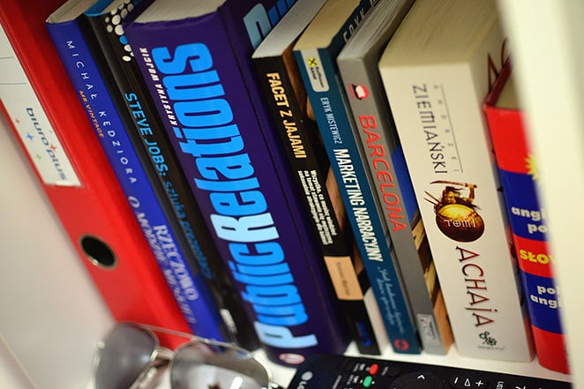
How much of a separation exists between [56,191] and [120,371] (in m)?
0.17

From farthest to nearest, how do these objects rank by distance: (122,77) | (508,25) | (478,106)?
(122,77) → (478,106) → (508,25)

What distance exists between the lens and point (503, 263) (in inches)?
20.6

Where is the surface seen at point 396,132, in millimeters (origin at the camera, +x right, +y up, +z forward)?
(72, 42, 518)

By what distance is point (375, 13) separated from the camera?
0.53 metres

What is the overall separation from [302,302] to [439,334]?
0.11m

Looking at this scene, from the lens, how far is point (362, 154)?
20.5 inches

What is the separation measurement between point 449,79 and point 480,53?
24mm

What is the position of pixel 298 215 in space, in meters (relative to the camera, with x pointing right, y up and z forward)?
(0.00, -0.02, 0.57)

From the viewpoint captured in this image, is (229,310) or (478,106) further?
(229,310)

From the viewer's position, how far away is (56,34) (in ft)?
1.82

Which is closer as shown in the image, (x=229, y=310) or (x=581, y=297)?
(x=581, y=297)

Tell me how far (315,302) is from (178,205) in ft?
0.44

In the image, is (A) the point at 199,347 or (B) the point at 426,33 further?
(A) the point at 199,347

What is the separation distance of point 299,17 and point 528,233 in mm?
215

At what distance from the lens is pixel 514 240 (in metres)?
0.50

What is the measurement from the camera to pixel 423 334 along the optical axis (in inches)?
24.0

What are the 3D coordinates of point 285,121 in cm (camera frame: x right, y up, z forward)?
(0, 5, 53)

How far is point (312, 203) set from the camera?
0.56 meters

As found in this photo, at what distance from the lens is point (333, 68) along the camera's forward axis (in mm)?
488

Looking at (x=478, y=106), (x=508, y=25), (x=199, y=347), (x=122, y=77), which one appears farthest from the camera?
(x=199, y=347)

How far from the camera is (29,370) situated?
0.65m

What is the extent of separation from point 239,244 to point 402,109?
187 millimetres
